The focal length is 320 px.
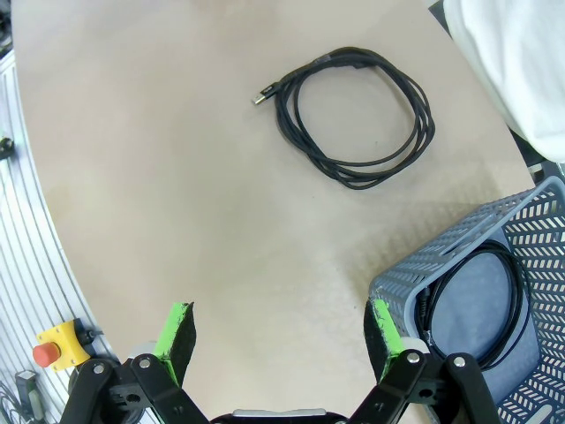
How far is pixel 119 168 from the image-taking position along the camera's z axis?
0.339m

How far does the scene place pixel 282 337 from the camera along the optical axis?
336mm

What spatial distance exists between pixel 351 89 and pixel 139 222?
0.958 feet

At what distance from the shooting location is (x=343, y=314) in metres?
0.340

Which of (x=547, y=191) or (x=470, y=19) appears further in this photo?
(x=470, y=19)

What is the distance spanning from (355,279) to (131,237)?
256mm

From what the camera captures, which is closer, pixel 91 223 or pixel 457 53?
pixel 91 223

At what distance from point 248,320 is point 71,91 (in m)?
0.378

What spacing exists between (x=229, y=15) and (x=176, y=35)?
0.074 m

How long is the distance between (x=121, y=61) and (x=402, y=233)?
0.414 meters

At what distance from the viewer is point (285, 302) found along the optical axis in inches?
13.32

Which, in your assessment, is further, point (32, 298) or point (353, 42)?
point (32, 298)

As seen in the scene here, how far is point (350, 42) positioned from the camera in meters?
0.359

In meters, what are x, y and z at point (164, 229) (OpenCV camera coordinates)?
(-0.131, 0.011, 0.338)

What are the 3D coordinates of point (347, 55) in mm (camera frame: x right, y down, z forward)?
(76, -194, 340)

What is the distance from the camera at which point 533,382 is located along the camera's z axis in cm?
31.7

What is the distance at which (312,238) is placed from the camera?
34.3 cm

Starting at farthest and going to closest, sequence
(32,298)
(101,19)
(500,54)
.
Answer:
(32,298)
(101,19)
(500,54)

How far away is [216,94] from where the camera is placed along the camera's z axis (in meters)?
0.349

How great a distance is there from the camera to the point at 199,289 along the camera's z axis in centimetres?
33.5

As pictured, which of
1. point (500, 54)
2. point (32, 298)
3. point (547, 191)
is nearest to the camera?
point (547, 191)

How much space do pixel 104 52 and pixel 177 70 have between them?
0.404ft

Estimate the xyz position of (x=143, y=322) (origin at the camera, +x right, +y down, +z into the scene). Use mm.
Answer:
(-160, 119, 330)
